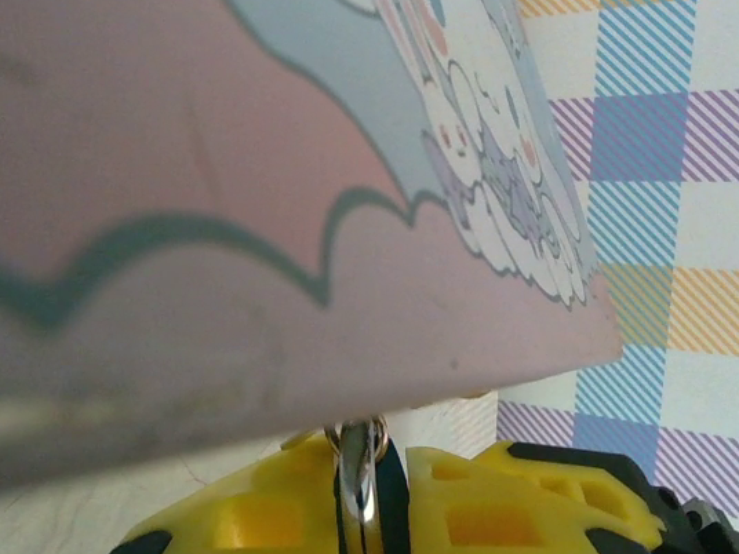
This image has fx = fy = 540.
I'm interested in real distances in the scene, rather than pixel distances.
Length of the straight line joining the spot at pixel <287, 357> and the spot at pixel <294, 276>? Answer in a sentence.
As the crow flies, the spot at pixel <287, 357> to the spot at pixel <294, 276> is 0.4 inches.

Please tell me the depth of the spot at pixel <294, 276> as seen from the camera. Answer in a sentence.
Relative to the camera, the spot at pixel <294, 276> sits at a depth of 2.5 inches.

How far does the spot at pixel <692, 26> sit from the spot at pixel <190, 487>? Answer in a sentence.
A string stretched from the spot at pixel <190, 487> to the spot at pixel <692, 26> would measure 23.5 inches.

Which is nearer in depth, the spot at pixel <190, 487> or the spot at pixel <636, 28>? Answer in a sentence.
Between the spot at pixel <190, 487> and the spot at pixel <636, 28>, the one that comes first in depth is the spot at pixel <190, 487>.

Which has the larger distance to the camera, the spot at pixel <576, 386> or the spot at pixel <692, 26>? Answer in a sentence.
Ranking the spot at pixel <576, 386> and the spot at pixel <692, 26> by depth, the farther comes out as the spot at pixel <576, 386>.

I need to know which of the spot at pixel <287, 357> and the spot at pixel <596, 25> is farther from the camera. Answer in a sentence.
Of the spot at pixel <287, 357> and the spot at pixel <596, 25>, the one with the larger depth is the spot at pixel <596, 25>.

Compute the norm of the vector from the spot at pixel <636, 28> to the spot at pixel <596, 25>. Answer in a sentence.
The spot at pixel <636, 28> and the spot at pixel <596, 25> are 1.5 inches apart.

